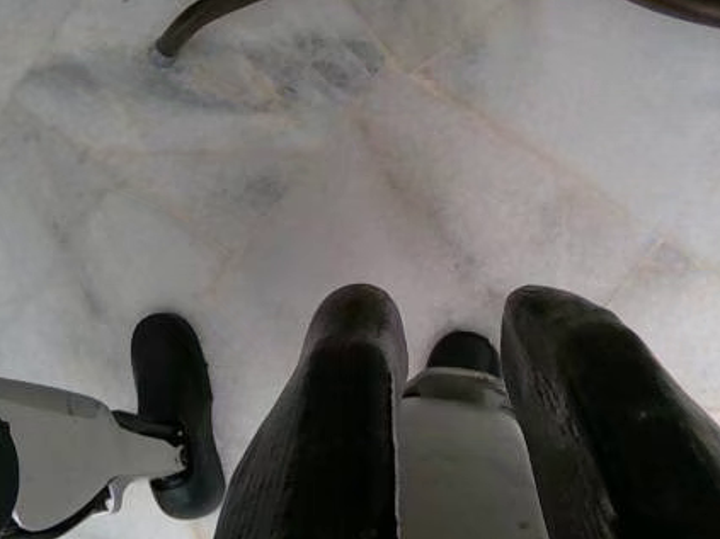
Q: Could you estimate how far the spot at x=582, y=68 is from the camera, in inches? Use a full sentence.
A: From where the picture was taken, the spot at x=582, y=68 is about 25.6 inches away.
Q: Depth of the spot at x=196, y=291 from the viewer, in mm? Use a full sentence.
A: From where the picture was taken, the spot at x=196, y=291 is about 697 millimetres away.
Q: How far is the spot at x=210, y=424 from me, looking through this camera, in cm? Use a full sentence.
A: Looking through the camera, the spot at x=210, y=424 is about 66.5 centimetres away.
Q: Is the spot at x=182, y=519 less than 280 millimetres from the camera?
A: no
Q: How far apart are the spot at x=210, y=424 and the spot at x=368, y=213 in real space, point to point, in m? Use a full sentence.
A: The actual distance between the spot at x=210, y=424 and the spot at x=368, y=213 is close to 0.255 metres.
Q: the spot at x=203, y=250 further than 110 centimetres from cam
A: no
